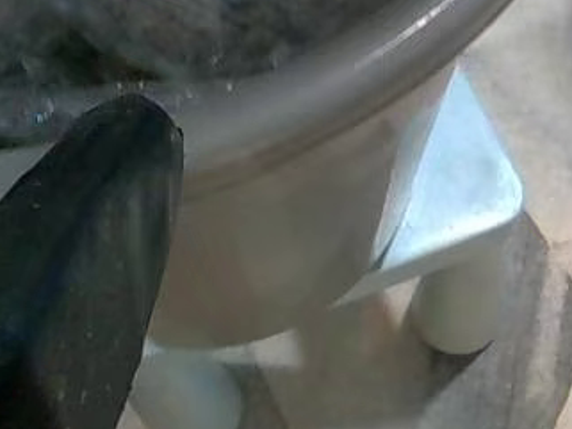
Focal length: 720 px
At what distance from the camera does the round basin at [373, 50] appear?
Approx. 14.0 centimetres.
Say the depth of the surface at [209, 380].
Approx. 63.9 centimetres.
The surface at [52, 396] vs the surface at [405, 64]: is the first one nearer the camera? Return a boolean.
True
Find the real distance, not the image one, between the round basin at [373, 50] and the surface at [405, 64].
Approx. 0.8 centimetres.
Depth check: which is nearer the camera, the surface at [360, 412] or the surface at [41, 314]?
The surface at [41, 314].
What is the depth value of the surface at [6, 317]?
Approx. 6.4 centimetres.
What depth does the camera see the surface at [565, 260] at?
Approx. 71.4 centimetres.
